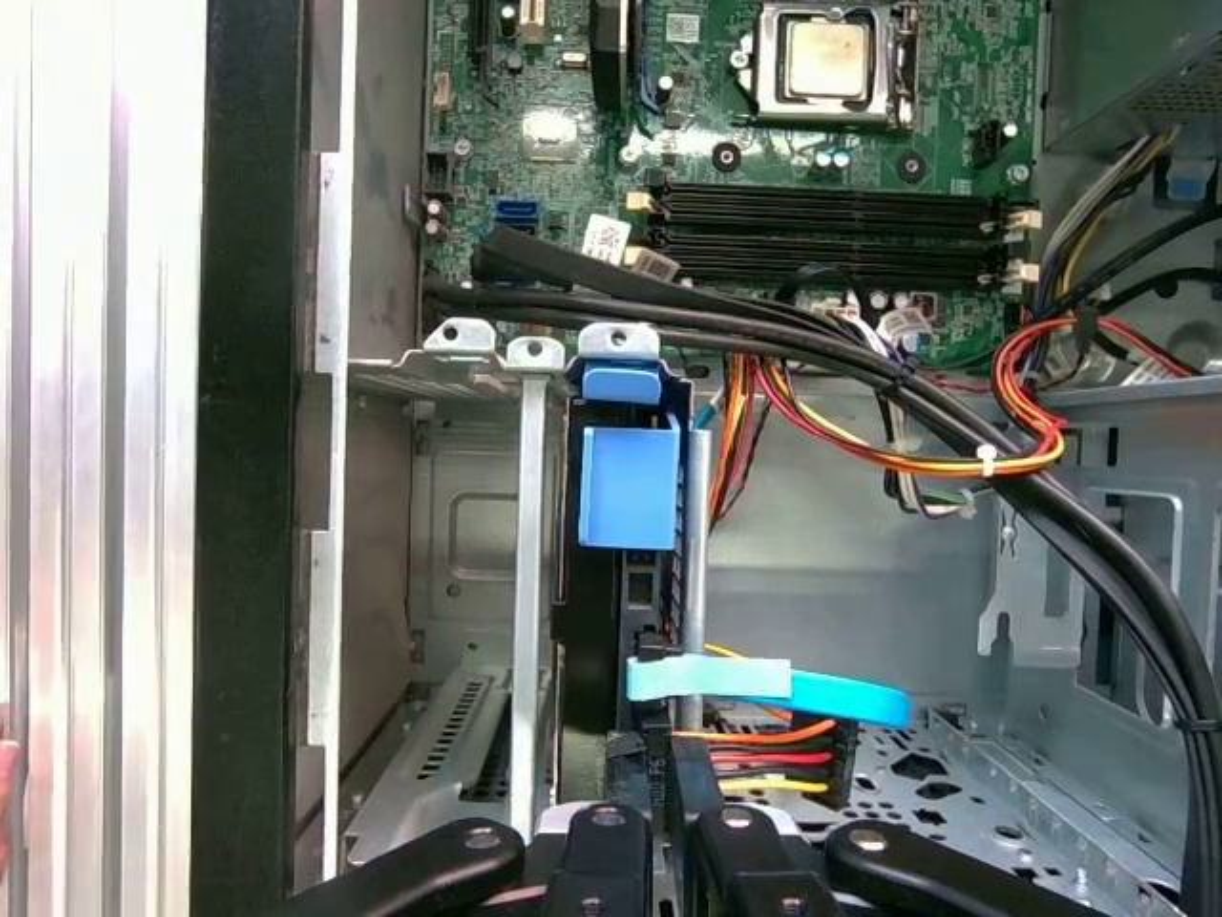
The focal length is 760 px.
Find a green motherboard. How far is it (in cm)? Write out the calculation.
Position in the image: (520, 132)
Opposite edges: (428, 139), (1032, 139)
Apparent size = 1032 - 428 = 604 px
Actual size: about 24.5 cm
Distance = focal length * actual size / apparent size = 760 * 24.5 / 604 = 30.8 cm
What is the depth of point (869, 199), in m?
0.300
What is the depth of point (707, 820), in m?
0.112
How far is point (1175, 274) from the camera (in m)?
0.313
